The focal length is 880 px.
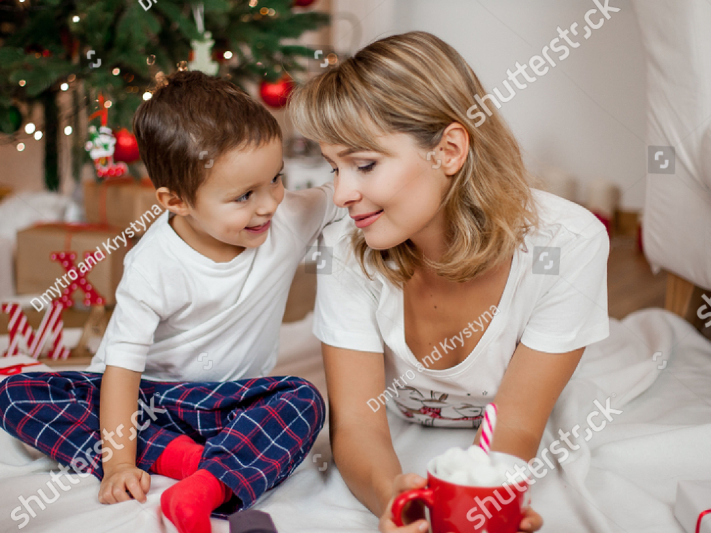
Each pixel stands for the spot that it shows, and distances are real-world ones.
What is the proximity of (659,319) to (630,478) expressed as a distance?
25.8 inches

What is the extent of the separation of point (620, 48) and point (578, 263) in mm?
1987

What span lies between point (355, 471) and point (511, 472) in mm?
259

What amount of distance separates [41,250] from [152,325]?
1.04 metres

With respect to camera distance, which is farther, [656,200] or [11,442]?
[656,200]

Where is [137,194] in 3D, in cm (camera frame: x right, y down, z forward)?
(-55, -18, 219)

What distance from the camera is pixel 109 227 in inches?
83.1

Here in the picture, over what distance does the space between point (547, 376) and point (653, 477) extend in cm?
22

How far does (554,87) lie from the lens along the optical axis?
9.50ft

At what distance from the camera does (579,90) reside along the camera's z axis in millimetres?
2882

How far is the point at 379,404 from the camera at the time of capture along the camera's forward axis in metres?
1.08

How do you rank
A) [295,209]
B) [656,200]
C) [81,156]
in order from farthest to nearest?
[81,156], [656,200], [295,209]

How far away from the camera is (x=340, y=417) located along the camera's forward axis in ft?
3.48

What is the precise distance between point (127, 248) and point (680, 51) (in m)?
1.22

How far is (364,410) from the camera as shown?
1.06m

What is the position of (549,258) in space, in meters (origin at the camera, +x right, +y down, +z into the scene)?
(0.23, -0.01, 1.04)

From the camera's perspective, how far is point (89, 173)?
2.82m

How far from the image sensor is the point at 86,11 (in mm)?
1852

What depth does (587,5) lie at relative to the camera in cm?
285

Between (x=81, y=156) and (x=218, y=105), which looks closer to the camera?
(x=218, y=105)

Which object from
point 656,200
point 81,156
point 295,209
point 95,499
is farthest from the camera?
point 81,156

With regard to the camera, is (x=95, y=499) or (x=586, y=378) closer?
(x=95, y=499)

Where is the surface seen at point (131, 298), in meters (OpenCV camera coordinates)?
(-0.28, 0.04, 1.10)
